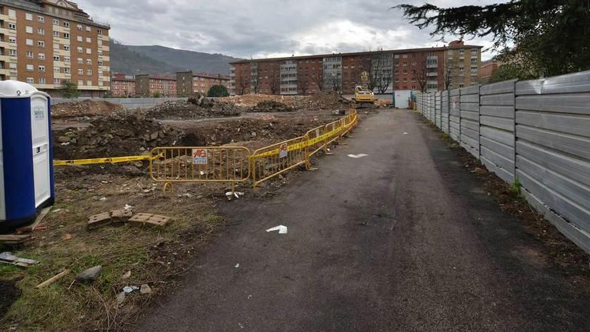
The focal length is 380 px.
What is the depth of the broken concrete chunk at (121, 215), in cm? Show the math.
Edge pixels: (110, 215), (132, 214)
Physical size ≈ 37.2 cm
Size in pixels = √((132 − 110)² + (215 − 214)²) = 22 px
Depth = focal length × physical size ÷ size in pixels = 380 × 37.2 ÷ 22 = 642.5 cm
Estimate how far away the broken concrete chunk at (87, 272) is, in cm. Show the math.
Edge pixels: (75, 278), (102, 269)
Physical size ≈ 30.9 cm
Size in pixels = √((102 − 75)² + (278 − 269)²) = 28 px
Depth = focal length × physical size ÷ size in pixels = 380 × 30.9 ÷ 28 = 419.4 cm
